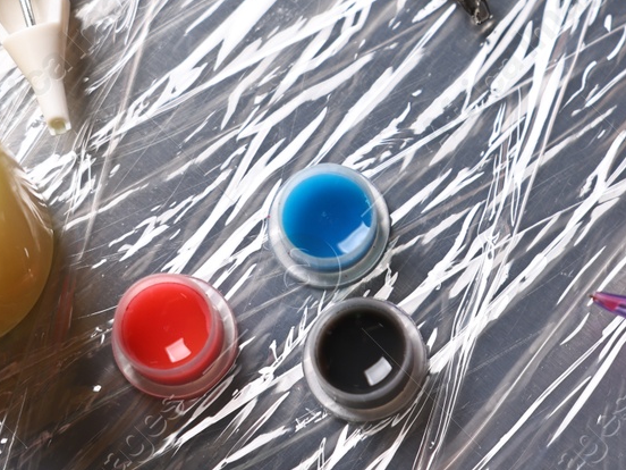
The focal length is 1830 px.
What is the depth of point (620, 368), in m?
0.224
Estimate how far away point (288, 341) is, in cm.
22.4
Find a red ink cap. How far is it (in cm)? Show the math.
Position in the image: (175, 337)
Endpoints: (121, 295), (223, 377)
Size in pixels = √((223 - 121)² + (377 - 295)²) = 131 px
Real size ≈ 1.6 cm
Distance = focal length × real size / size in pixels = 1830 × 1.6 / 131 = 22.4 cm
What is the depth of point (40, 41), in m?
0.222
